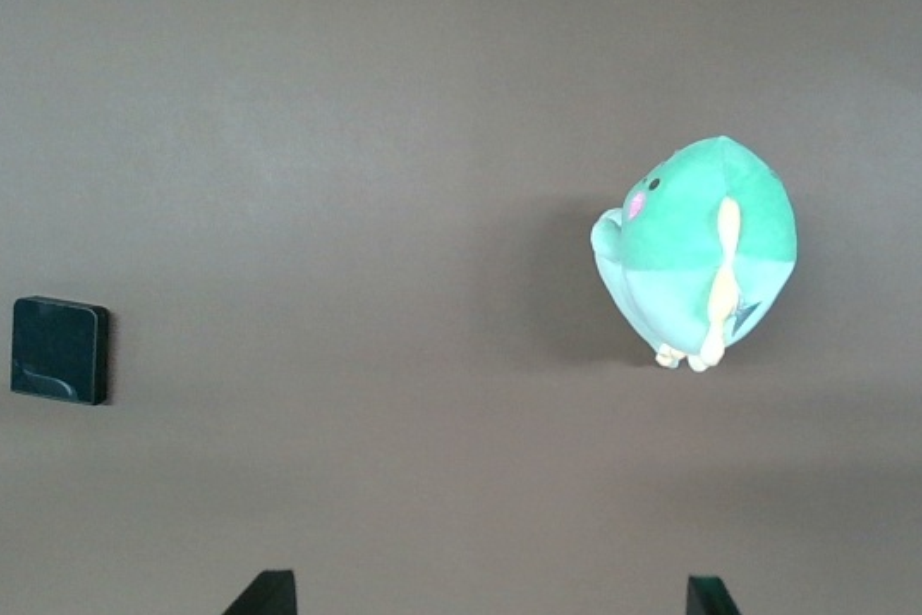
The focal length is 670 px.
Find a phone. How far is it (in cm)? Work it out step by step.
Position in the image: (59, 351)
Edge pixels: (58, 399), (62, 302)
Size in the image = √((62 - 58)² + (399 - 302)²) = 97 px
True size ≈ 8.4 cm
Depth = focal length × true size / size in the image = 670 × 8.4 / 97 = 58.0 cm
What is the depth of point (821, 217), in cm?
53.3
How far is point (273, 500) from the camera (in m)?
0.584
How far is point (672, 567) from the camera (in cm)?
58.0
